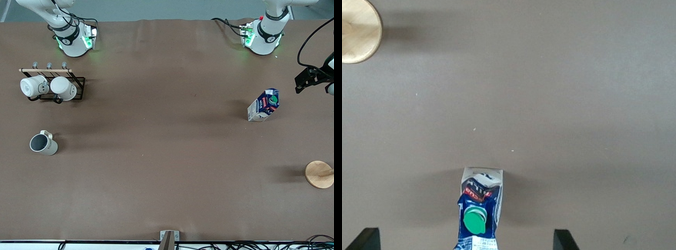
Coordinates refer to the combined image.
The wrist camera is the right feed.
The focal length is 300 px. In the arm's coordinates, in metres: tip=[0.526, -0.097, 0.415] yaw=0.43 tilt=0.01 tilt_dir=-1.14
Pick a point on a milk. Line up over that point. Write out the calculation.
Milk: pixel (481, 222)
Spot straight below the gripper: (480, 146)
Error right in the image ~ 0.004 m
Error up in the image ~ -0.073 m
Image right, in the arm's axes = (cos(yaw), sin(yaw)) = (cos(0.43), sin(0.43)) = (0.909, 0.417)
Image up, in the arm's axes = (-sin(yaw), cos(yaw)) = (-0.417, 0.909)
Move = error right * image right + error up * image up = 0.004 * (0.909, 0.417) + (-0.073) * (-0.417, 0.909) = (0.034, -0.065) m
New position = tip + move = (0.526, -0.097) + (0.034, -0.065) = (0.560, -0.162) m
Distance to move = sqrt(0.034**2 + (-0.065)**2) = 0.073 m
Lined up already (within 0.02 m)? 0.073 >= 0.02, so no
